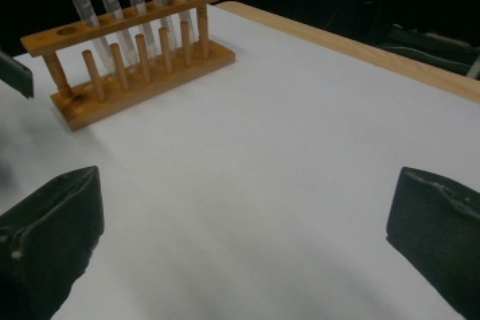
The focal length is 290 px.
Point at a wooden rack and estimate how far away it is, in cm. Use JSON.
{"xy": [89, 101], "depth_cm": 33.9}
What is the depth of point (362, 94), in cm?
35.3
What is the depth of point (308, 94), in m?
0.357
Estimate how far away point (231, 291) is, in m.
0.198
